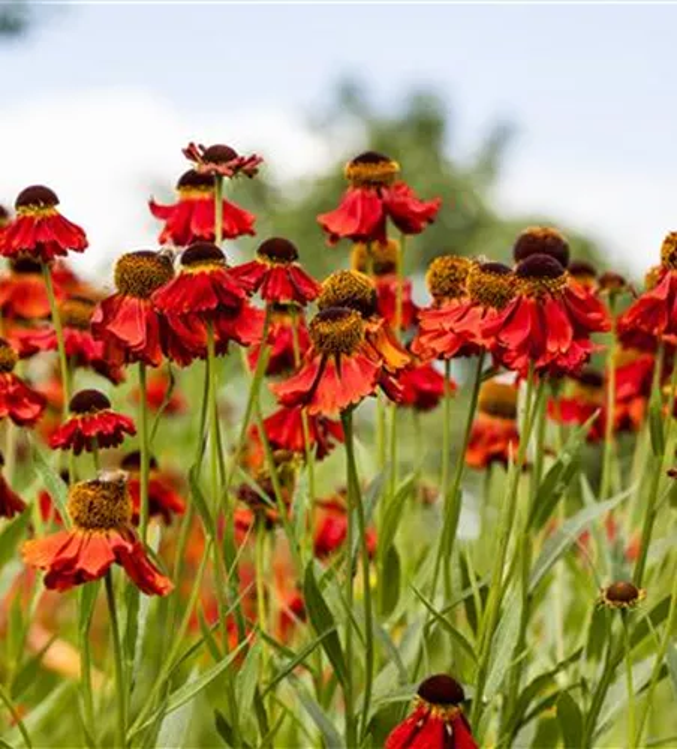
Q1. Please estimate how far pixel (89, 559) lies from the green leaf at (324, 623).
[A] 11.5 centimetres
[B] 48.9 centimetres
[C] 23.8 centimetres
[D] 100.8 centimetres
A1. A

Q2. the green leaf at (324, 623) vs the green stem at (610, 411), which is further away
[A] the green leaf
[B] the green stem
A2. B

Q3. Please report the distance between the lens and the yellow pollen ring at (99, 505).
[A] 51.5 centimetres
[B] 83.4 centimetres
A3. B

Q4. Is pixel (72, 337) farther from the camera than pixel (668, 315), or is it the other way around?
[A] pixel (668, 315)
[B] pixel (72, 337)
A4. B

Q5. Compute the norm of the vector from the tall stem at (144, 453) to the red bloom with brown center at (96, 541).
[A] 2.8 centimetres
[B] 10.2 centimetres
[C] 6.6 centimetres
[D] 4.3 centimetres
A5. C

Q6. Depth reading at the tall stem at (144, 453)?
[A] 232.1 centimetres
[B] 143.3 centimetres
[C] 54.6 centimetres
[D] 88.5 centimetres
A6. D

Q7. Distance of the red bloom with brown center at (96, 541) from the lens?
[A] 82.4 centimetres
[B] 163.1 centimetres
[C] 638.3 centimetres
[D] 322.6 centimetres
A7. A

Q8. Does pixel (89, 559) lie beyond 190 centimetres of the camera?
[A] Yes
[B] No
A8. B

